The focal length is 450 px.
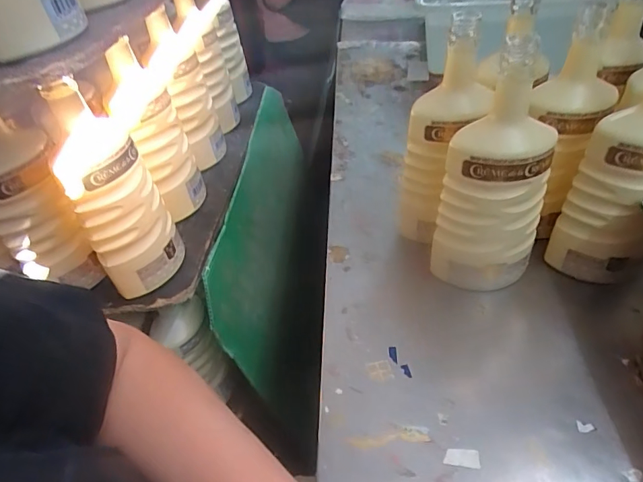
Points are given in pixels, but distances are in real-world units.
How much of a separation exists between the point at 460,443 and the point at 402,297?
0.543 feet

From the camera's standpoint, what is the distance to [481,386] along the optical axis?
41.9 centimetres

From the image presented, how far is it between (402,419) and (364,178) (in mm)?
387

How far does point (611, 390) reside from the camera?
0.41 metres

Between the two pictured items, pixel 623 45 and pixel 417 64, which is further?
pixel 417 64

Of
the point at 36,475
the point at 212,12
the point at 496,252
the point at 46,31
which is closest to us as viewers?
the point at 36,475

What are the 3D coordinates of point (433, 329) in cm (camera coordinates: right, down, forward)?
(11.6, 9.2, 47.3)

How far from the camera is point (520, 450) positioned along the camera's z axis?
14.58 inches

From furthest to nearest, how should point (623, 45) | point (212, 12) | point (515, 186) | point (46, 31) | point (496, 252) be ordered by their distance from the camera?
point (212, 12), point (623, 45), point (496, 252), point (515, 186), point (46, 31)

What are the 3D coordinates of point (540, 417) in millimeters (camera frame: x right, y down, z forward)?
(187, 151, 389)

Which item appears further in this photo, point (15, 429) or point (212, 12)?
point (212, 12)

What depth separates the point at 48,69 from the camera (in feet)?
1.05

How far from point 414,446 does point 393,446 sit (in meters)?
0.02

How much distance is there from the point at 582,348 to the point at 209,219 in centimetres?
46.0

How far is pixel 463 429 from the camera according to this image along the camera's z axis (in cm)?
38.7

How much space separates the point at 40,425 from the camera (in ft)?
0.74

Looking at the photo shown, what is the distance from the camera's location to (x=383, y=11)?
1.07 m

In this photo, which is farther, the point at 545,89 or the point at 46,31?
the point at 545,89

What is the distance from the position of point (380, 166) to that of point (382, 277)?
0.24 meters

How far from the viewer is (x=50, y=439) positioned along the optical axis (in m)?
0.23

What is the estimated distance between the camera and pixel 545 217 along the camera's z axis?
530mm

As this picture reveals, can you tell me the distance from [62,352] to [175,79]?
16.36 inches

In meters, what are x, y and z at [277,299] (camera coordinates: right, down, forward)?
(-0.073, 0.097, 0.760)
